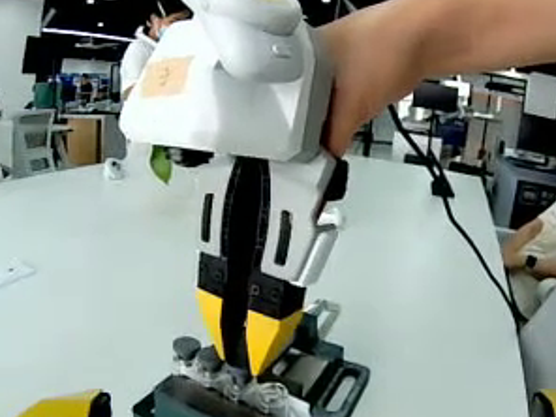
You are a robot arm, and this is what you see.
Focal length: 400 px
Question: In the actual world, pixel 36,141 is how far from pixel 47,359 (cm)? No need to be exact.
Answer: 305

Question: Need the farther of pixel 36,141 and pixel 96,98 from the camera.
Answer: pixel 96,98

Question: Pixel 354,32 closer than pixel 47,359? (Y/N)
Answer: Y

Question: Let me know how far beyond pixel 168,331 pixel 59,151 sits along the viewing direction. In cm, please. No need to be exact.
Answer: 265

Question: quick q: pixel 404,352 under 20 cm from the cam? (Y/N)
Answer: N

